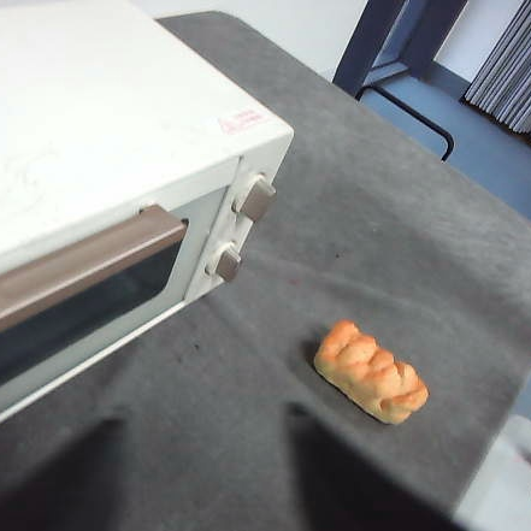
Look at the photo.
The arm's lateral step to align the jaws with the whole loaf at column 370, row 372 is 5.7 inches right.
In the pointing direction, the distance still to close between the jaws and the whole loaf at column 370, row 372 is 13.2 inches.
